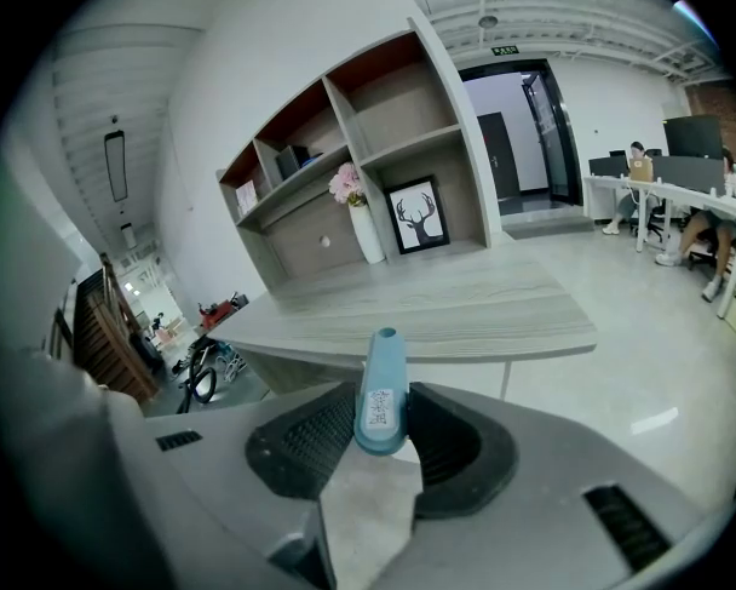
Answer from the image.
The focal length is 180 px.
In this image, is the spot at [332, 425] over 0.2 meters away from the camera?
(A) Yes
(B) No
B
